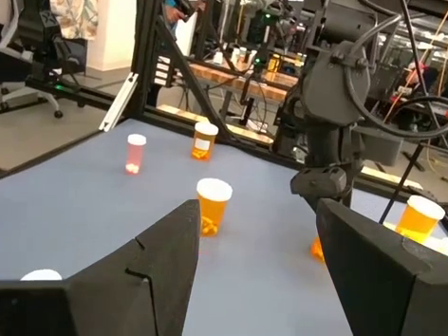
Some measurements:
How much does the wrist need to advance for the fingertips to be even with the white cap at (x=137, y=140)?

369 mm

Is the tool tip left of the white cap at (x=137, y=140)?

nope

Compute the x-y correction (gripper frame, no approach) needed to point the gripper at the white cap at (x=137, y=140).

left: 169 mm, then down: 81 mm

